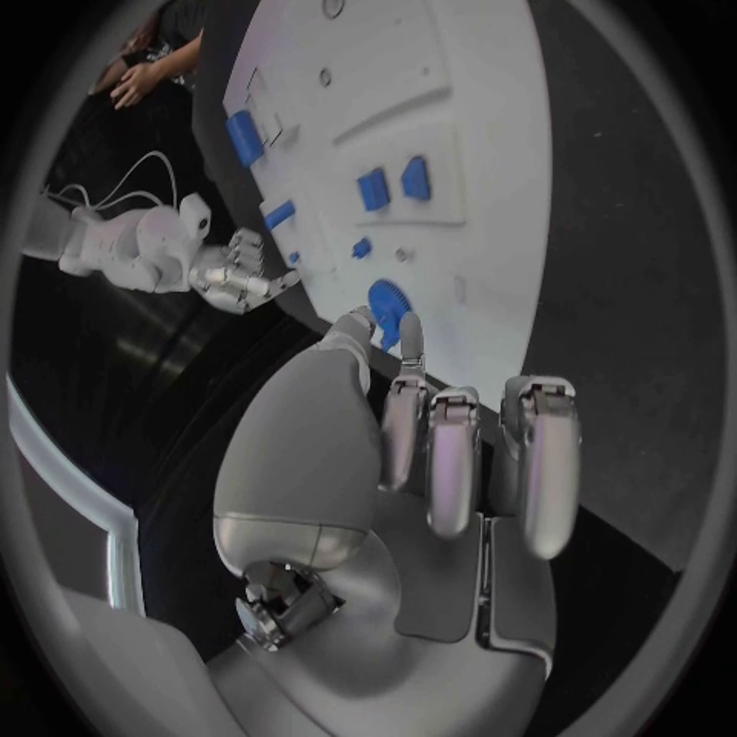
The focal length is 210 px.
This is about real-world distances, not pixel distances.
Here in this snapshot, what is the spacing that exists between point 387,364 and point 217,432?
3.193 feet

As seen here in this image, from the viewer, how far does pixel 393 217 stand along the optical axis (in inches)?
5.71

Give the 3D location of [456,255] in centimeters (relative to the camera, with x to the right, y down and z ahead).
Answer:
(6.5, -6.7, 13.7)

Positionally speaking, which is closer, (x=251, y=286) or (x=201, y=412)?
(x=251, y=286)

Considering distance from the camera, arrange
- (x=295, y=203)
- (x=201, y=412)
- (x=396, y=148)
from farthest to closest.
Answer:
(x=201, y=412)
(x=295, y=203)
(x=396, y=148)

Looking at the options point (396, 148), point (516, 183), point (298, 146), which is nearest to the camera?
point (516, 183)

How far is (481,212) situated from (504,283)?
0.043m

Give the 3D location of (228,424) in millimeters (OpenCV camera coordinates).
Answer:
(-691, 222, 846)

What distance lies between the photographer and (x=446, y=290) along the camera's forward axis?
0.164 m

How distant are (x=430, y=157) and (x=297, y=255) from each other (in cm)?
23.9

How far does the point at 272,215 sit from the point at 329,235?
0.073 metres

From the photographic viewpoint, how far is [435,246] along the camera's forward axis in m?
0.146

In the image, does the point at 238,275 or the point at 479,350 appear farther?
the point at 238,275

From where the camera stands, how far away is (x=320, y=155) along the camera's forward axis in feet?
0.516

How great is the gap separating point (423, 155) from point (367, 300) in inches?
6.54

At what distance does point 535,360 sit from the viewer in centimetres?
13.5

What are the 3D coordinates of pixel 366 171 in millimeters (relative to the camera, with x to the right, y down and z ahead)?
(-3, -122, 133)

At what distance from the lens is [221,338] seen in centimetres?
111.0

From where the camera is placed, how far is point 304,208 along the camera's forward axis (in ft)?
0.682

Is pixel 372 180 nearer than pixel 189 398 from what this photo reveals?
Yes

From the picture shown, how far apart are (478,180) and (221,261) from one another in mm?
317

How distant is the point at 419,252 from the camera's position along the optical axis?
15.9 centimetres

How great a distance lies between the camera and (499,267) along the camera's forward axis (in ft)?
0.386
